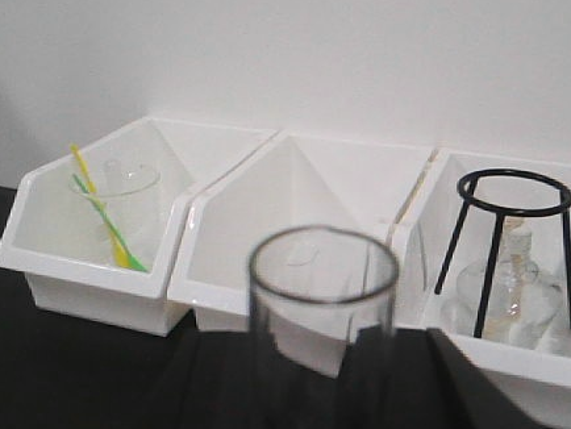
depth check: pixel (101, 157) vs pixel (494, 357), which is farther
pixel (101, 157)
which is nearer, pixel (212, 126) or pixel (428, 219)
pixel (428, 219)
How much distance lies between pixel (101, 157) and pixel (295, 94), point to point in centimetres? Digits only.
19.3
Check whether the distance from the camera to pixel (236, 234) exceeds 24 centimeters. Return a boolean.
True
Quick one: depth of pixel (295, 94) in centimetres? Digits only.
63.5
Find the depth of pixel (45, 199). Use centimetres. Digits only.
56.0
